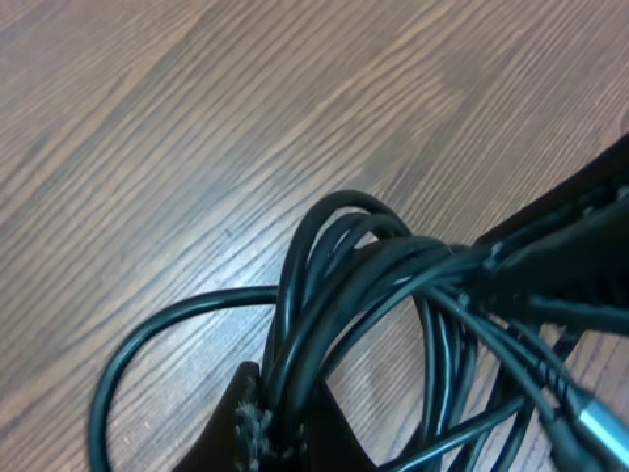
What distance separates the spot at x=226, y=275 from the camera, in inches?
Looks like 10.1 inches.
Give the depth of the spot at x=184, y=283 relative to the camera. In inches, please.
10.0 inches.
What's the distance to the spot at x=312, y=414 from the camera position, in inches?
Estimated at 2.7 inches.
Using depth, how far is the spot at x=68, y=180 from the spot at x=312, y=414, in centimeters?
26.4 centimeters or so.
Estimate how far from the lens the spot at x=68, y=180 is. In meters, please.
0.268 meters, roughly.
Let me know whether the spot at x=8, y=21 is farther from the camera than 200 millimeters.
Yep
